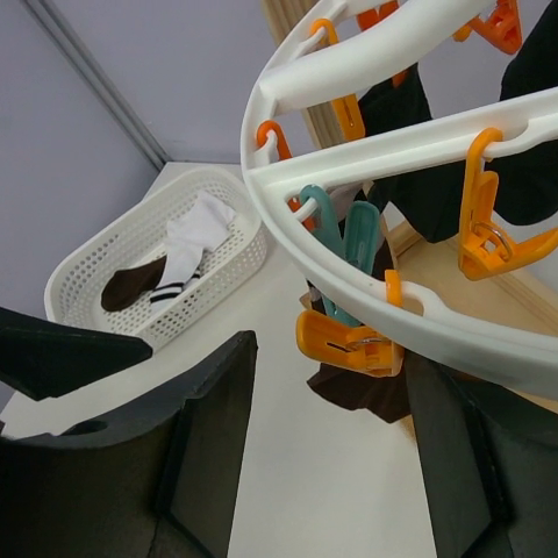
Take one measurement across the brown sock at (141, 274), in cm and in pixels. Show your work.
True span: about 13.5 cm
Edge pixels: (101, 305), (165, 257)
Span in the image = sqrt((165 - 101)^2 + (305 - 257)^2) = 80 px
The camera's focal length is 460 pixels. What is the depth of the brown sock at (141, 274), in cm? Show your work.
Distance from the camera = focal length * true span / span in the image = 460 * 13.5 / 80 = 77.6 cm
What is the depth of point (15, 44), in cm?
70.2
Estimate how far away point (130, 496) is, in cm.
6.1
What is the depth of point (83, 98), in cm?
81.2
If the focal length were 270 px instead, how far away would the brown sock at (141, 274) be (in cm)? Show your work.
Distance from the camera = focal length * true span / span in the image = 270 * 13.5 / 80 = 45.6 cm
